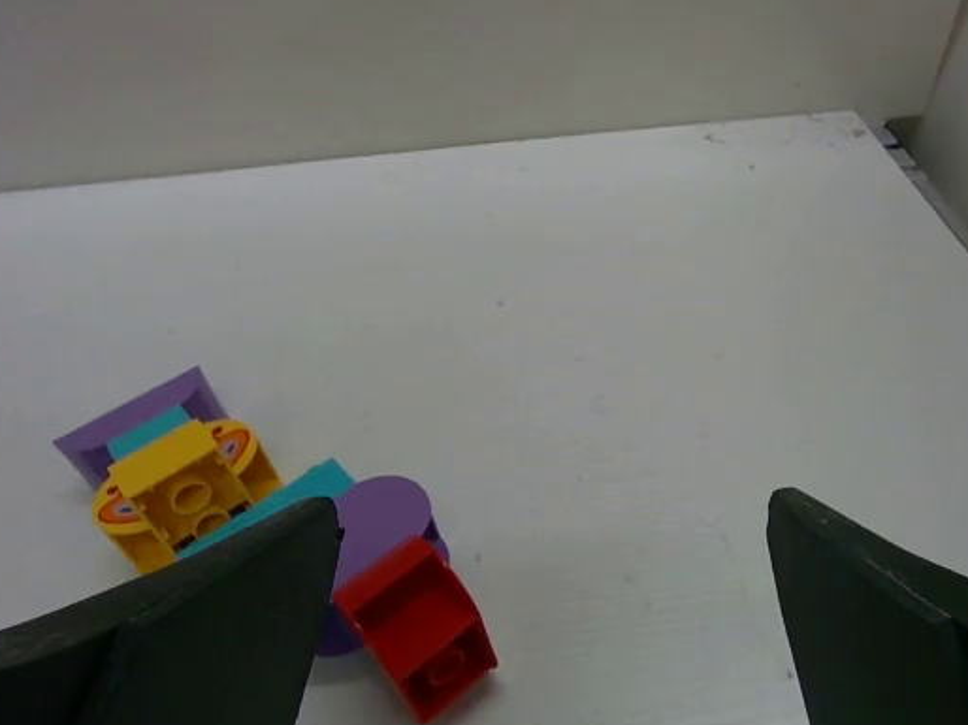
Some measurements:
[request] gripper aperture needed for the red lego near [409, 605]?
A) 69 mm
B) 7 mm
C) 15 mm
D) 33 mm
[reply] D)
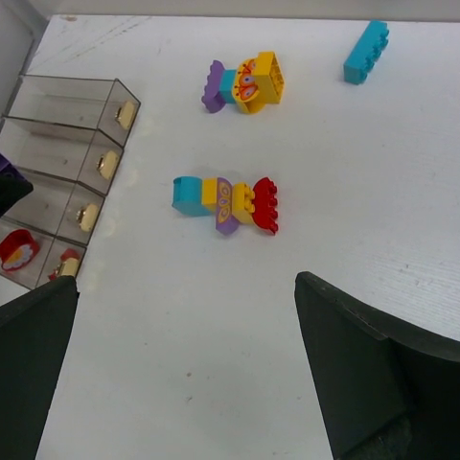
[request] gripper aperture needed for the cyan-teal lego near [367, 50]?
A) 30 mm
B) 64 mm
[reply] A)
